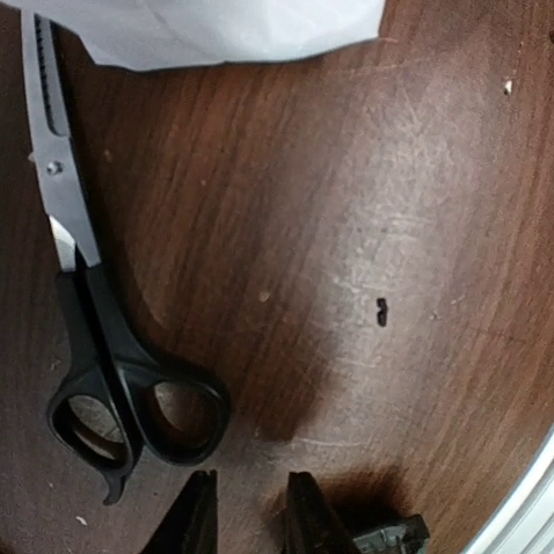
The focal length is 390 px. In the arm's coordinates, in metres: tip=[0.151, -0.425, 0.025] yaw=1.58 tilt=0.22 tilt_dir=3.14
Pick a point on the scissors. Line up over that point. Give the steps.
Scissors: at (117, 371)
Going straight down, the gripper lands at: (252, 457)
Gap right in the image ~ -0.035 m
Gap up in the image ~ 0.031 m
Image right, in the arm's axes = (cos(yaw), sin(yaw)) = (cos(1.58), sin(1.58)) = (-0.009, 1.000)
Image up, in the arm's axes = (-sin(yaw), cos(yaw)) = (-1.000, -0.009)
Move = gap right * image right + gap up * image up = -0.035 * (-0.009, 1.000) + 0.031 * (-1.000, -0.009) = (-0.031, -0.035) m
Goal = tip + move = (0.151, -0.425) + (-0.031, -0.035) = (0.120, -0.460) m
Length of the move = sqrt((-0.031)**2 + (-0.035)**2) = 0.047 m
Lined up before moving (within 0.02 m)? 0.047 >= 0.02, so no
